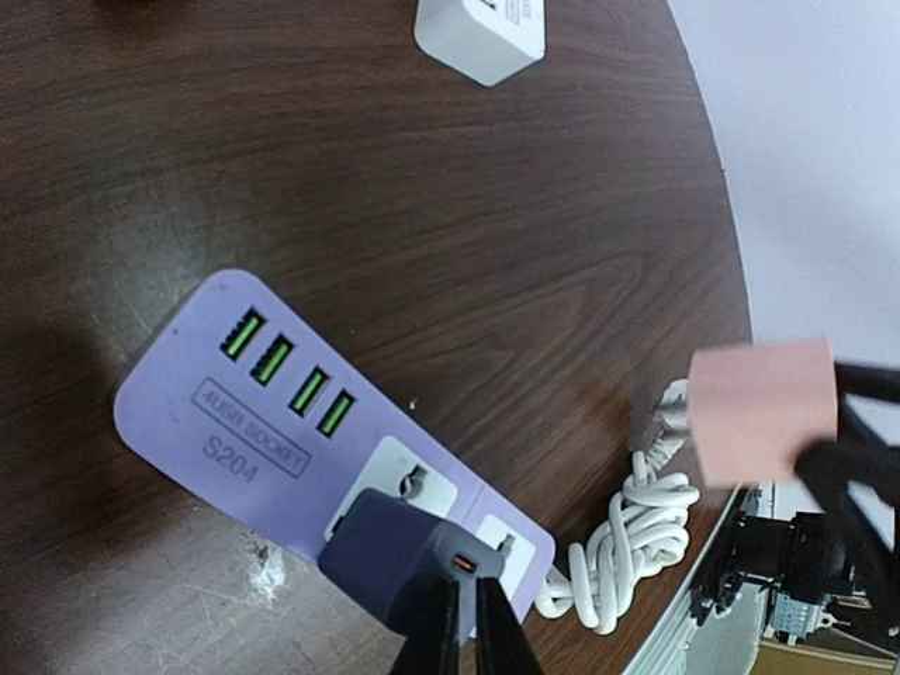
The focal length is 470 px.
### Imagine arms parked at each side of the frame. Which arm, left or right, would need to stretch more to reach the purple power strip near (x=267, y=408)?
Right

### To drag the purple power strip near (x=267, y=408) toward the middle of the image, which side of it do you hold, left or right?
Right

